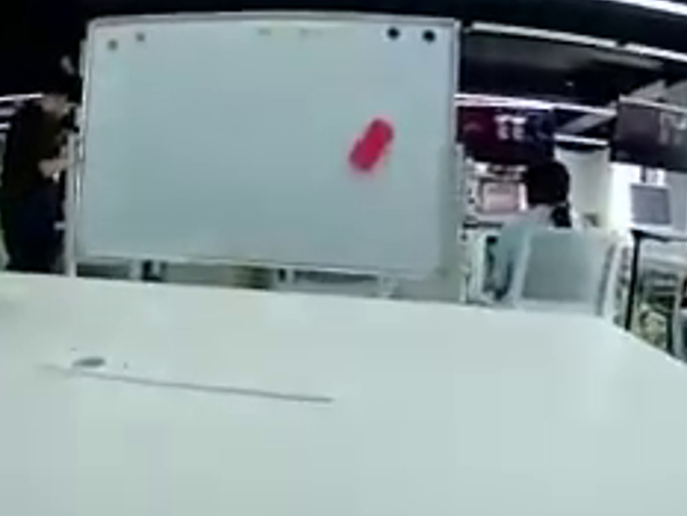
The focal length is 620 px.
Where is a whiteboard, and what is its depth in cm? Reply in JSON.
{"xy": [222, 119], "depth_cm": 140.9}
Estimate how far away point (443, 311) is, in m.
1.037
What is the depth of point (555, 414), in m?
0.502
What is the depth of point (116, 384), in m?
0.556
